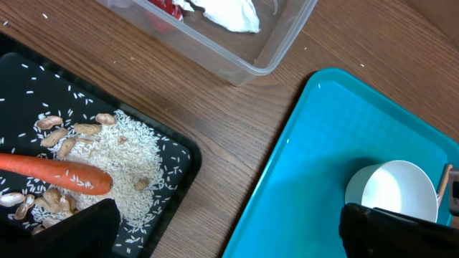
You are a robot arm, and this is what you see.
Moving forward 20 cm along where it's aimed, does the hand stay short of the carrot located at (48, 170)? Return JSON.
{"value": false}
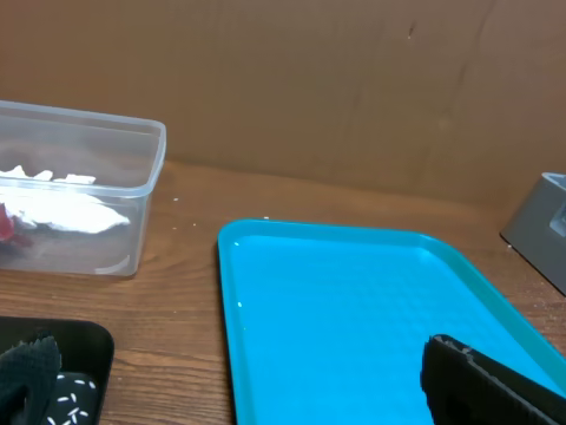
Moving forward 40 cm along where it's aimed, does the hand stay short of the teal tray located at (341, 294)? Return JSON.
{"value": false}
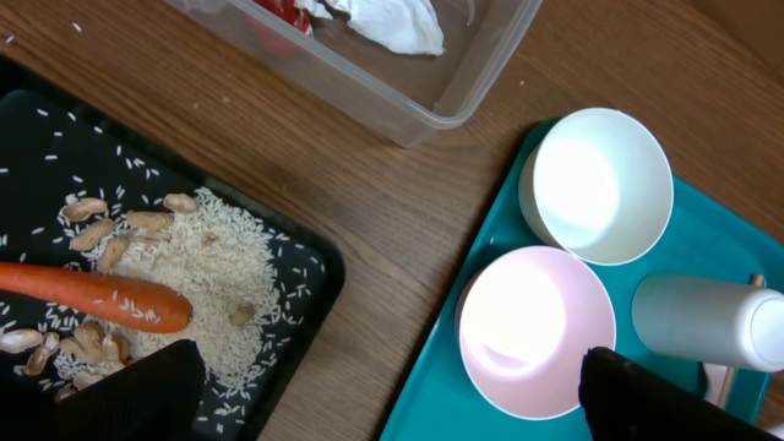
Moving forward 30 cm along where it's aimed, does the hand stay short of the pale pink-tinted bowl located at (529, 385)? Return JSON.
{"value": false}
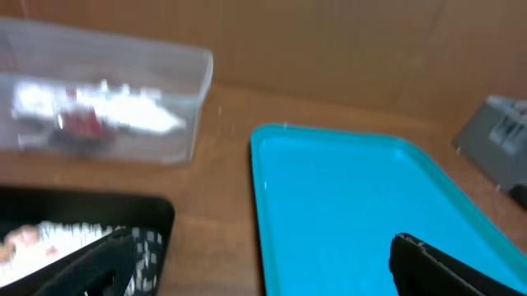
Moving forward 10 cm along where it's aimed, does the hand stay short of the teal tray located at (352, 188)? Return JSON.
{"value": true}
